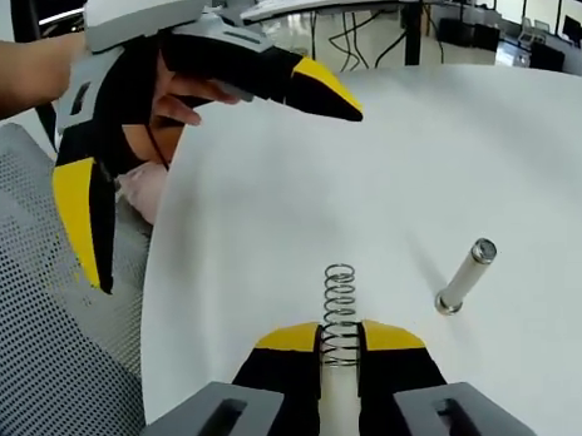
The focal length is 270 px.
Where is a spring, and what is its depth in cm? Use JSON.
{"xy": [340, 356], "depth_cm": 11.4}
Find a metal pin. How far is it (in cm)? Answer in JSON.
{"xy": [449, 301], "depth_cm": 13.3}
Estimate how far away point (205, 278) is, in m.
0.163
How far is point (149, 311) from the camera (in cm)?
14.4
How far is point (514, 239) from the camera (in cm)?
16.3
